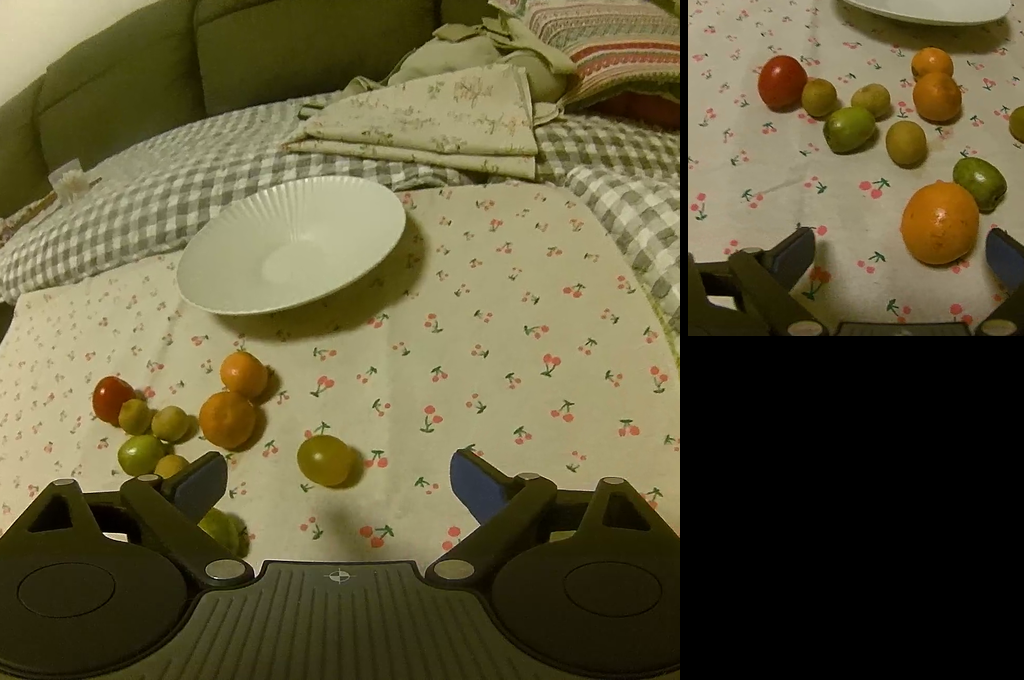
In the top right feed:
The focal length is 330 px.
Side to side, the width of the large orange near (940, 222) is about 42 millimeters.
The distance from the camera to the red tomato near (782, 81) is 214 millimeters.
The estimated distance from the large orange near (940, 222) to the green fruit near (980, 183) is 45 millimeters.
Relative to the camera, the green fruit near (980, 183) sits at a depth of 187 millimeters.
